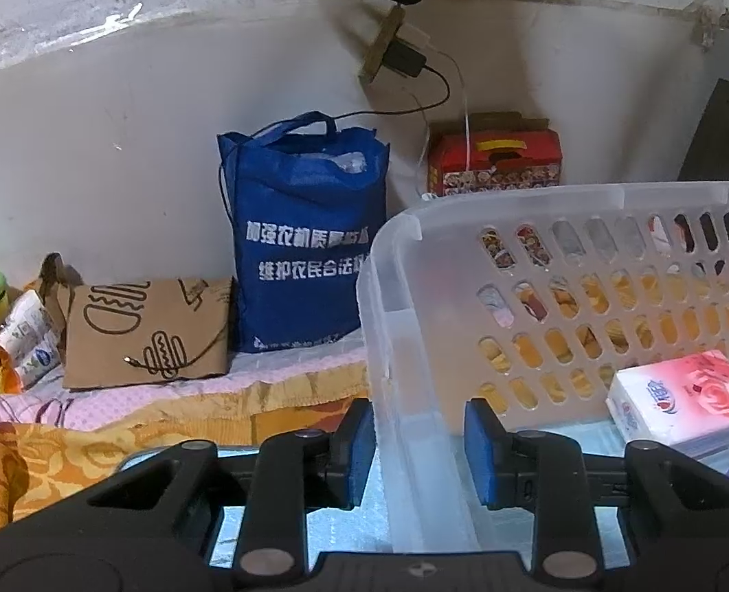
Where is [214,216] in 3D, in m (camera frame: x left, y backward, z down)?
(0.269, -0.878, -0.140)

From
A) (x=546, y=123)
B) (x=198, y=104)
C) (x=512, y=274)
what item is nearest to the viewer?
(x=512, y=274)

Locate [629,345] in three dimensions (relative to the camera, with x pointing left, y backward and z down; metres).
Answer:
(-0.134, -0.236, 0.025)

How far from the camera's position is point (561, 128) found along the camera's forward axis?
3.178 ft

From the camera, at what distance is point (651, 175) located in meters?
1.09

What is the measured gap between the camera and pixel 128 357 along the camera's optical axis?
31.60 inches

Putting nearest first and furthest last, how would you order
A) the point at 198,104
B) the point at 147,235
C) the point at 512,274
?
the point at 512,274
the point at 198,104
the point at 147,235

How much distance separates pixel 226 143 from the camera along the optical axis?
77.8cm

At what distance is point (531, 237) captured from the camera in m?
0.21

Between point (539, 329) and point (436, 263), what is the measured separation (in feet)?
0.21

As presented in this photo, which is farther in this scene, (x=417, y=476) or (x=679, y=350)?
(x=679, y=350)

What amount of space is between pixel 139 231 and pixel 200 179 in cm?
14.7

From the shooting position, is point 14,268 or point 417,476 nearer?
point 417,476

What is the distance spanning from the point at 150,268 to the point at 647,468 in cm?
93.5

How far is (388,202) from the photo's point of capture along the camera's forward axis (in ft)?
3.14

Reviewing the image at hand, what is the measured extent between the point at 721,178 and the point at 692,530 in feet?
3.99

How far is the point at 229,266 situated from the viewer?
36.75 inches

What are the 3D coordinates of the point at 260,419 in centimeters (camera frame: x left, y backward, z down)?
(13.8, -64.9, 16.1)

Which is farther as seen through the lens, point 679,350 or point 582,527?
point 679,350

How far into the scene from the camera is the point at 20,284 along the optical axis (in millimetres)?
823

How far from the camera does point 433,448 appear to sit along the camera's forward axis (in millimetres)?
115

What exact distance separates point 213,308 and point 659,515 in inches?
33.94

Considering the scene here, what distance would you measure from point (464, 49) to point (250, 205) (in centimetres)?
47.5
